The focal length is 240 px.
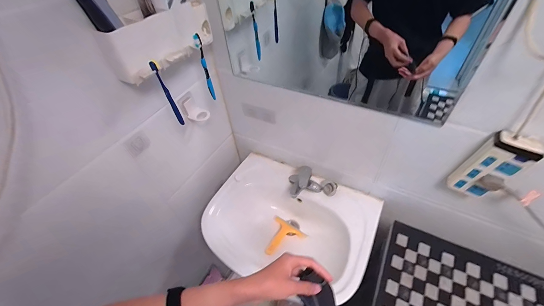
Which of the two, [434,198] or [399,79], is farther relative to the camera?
[399,79]

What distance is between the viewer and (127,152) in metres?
0.66

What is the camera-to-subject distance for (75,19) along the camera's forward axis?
0.46 metres

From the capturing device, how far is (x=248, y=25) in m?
0.81

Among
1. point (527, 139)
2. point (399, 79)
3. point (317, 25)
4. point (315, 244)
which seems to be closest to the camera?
point (527, 139)

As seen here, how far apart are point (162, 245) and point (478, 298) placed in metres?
0.90

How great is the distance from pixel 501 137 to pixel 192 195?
0.93 m

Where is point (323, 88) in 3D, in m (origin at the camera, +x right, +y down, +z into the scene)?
(0.474, -0.596, 2.240)

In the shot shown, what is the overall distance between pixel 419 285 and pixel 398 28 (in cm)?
112.4

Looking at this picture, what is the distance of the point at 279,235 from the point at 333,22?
4.498 feet

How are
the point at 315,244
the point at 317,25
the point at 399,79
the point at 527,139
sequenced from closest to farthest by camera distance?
the point at 527,139 < the point at 315,244 < the point at 399,79 < the point at 317,25

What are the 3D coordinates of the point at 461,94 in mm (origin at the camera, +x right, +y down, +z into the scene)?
(394, -121, 506)

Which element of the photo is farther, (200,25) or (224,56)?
(224,56)

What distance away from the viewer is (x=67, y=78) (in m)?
0.58

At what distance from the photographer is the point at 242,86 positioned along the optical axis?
0.81 m

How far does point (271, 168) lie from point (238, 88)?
1.119ft

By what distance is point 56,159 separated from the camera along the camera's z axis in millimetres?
668

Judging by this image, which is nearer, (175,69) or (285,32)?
(175,69)

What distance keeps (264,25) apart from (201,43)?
436 mm

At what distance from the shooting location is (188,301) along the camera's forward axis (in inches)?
14.23

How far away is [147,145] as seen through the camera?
27.10 inches

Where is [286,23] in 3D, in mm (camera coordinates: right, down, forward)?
(73, -644, 1211)

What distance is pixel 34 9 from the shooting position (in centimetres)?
40.1
